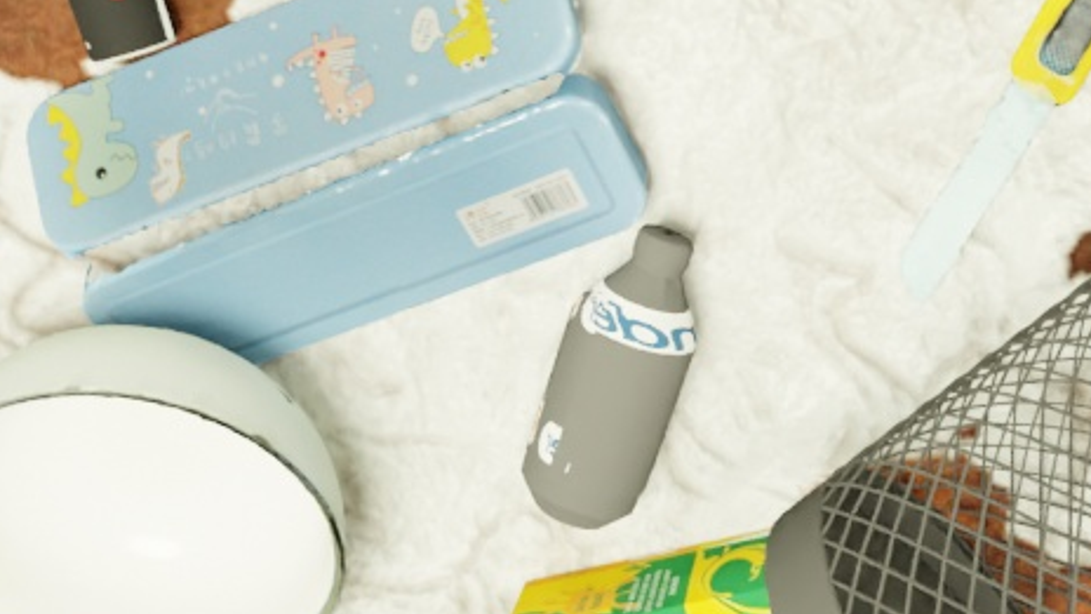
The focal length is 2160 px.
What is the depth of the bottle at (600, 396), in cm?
77.3
